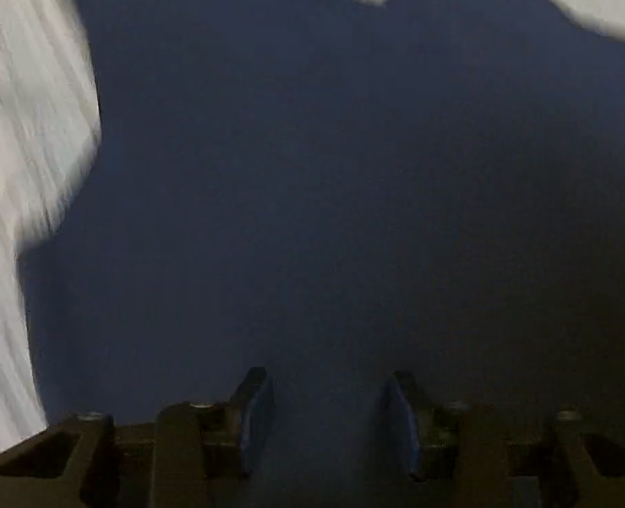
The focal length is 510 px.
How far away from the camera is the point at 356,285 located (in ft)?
0.523

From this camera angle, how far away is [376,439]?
13.8 centimetres

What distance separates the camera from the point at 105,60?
0.188 meters

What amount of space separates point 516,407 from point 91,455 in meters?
0.124

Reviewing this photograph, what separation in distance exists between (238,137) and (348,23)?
0.271 feet

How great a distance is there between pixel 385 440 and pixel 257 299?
0.057m

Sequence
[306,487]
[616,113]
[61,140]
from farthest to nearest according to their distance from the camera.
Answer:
[616,113]
[61,140]
[306,487]

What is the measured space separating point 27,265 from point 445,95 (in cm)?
17.2

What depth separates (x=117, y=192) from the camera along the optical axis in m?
0.163

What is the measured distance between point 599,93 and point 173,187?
212 mm

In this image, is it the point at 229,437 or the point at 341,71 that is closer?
the point at 229,437

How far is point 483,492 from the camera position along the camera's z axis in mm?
67

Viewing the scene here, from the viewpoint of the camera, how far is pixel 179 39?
0.644ft

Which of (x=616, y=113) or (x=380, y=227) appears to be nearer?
(x=380, y=227)

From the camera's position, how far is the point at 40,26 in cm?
19.4

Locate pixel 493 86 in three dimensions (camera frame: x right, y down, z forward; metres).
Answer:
(0.080, -0.076, 0.210)

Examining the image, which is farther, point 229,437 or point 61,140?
point 61,140

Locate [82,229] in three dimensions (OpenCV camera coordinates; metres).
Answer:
(-0.076, -0.008, 0.156)

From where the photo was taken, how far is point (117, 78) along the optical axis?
185mm

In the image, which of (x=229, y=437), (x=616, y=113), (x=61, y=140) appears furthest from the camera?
(x=616, y=113)

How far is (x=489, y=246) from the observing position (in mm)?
173

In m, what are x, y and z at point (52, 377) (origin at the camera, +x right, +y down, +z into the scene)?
(-0.077, 0.036, 0.134)

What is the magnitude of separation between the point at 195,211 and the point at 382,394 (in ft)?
0.271
